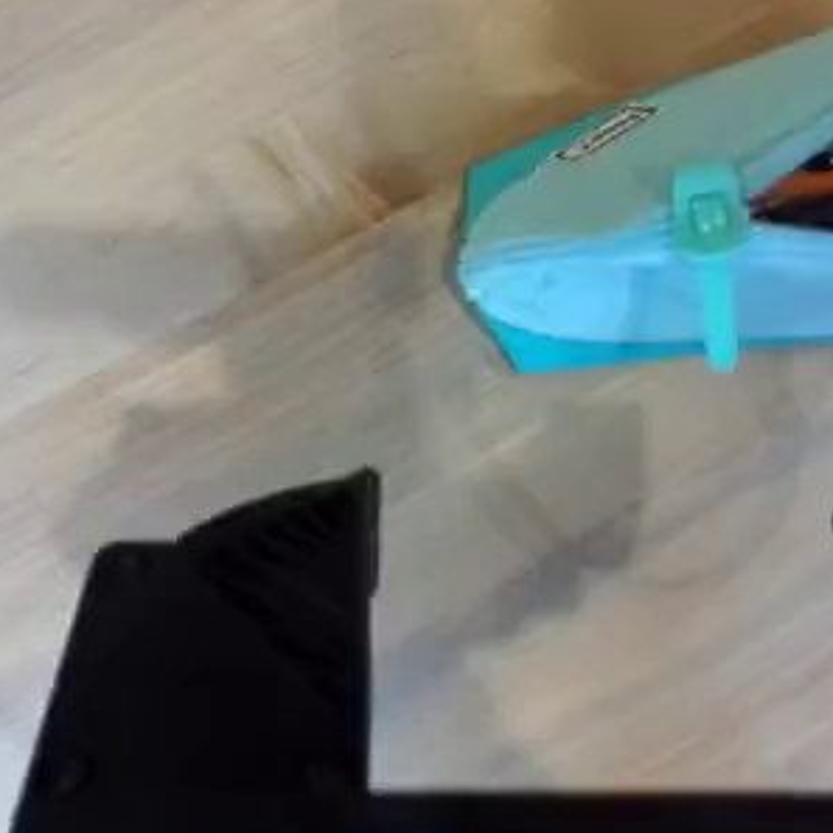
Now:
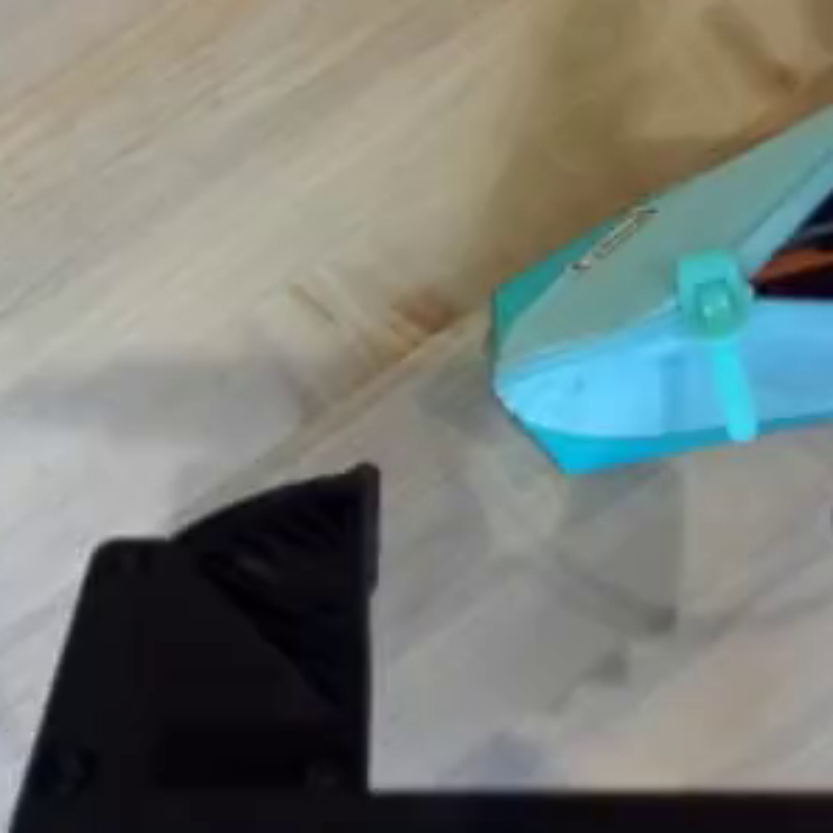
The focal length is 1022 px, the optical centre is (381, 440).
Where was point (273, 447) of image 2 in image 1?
[214, 310]
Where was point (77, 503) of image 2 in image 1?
out of view
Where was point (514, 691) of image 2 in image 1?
[439, 589]
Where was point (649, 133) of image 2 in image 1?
[647, 19]
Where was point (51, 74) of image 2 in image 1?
out of view
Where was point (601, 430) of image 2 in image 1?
[563, 330]
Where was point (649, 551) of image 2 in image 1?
[591, 461]
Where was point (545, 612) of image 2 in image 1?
[480, 513]
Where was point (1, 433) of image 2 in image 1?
out of view
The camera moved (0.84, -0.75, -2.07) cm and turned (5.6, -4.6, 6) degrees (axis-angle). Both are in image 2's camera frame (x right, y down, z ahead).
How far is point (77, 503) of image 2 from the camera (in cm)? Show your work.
In image 1: out of view, so can't triangulate
Depth ≈ 36.8 cm
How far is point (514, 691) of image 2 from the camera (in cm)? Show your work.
In image 1: (439, 589)
Lens distortion: small
With the camera's turn undone = (439, 589) rotated by (-5.6, 4.6, -6) degrees = (545, 683)
Disparity in x = 545 - 514 = 31 px
Pixels from centre = 545 - 381 = 164 px
Depth = (focal length · move right - pixels from centre · move ahead) / disparity = (1022 · 0.84 - 164 · (-2.07)) / 31 = (858.48 - (-339.48)) / 31 = 1197.96 / 31 = 38.6 cm
